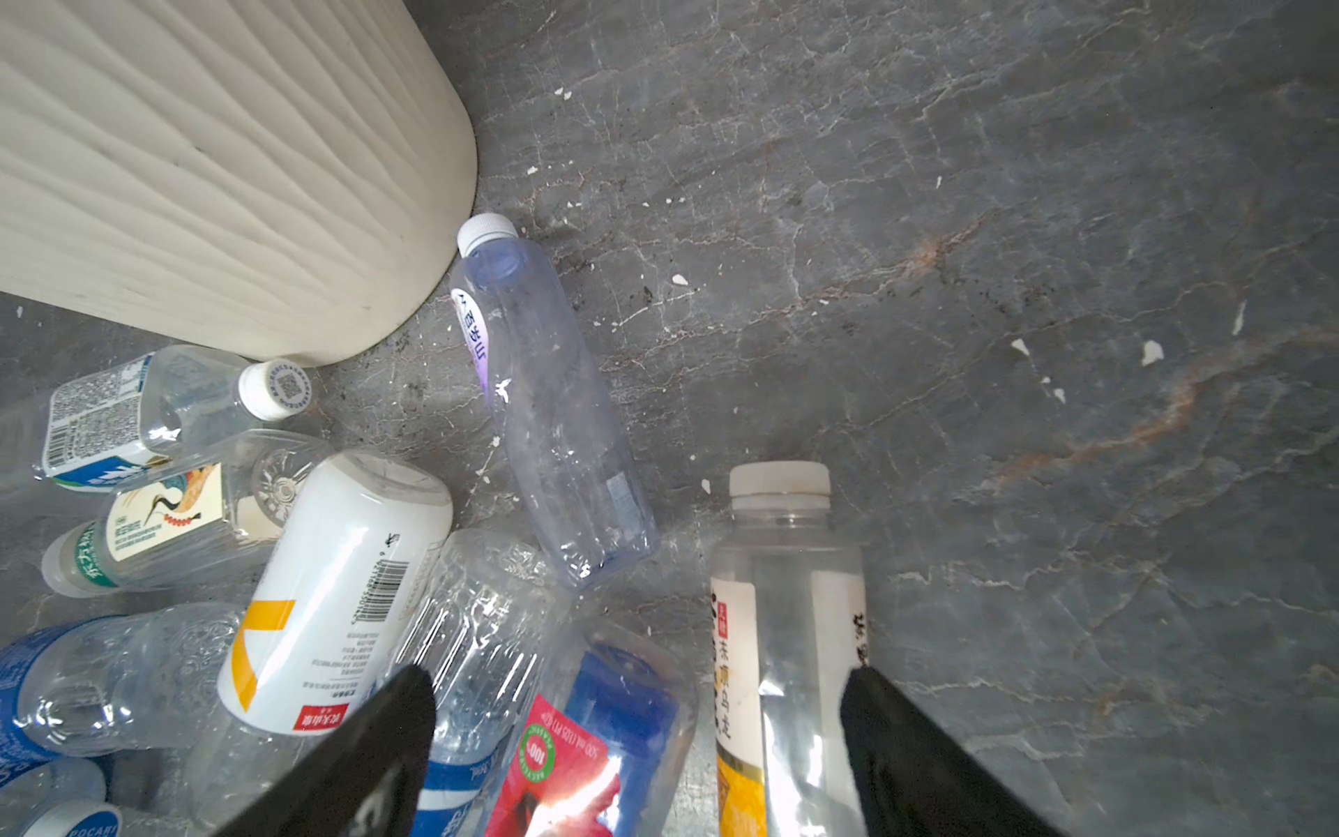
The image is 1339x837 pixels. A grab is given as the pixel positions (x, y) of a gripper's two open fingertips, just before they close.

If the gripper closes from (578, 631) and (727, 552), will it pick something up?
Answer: No

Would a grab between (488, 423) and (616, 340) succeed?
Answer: Yes

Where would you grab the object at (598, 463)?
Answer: [[494, 462], [625, 334]]

